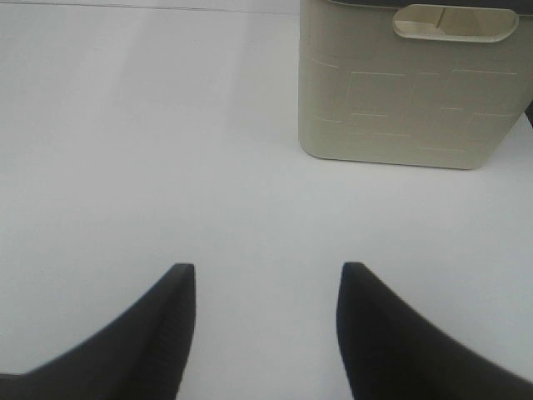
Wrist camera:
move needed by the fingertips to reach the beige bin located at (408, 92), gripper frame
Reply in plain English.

12.5 cm to the right, 1.9 cm up and 25.4 cm forward in the gripper frame.

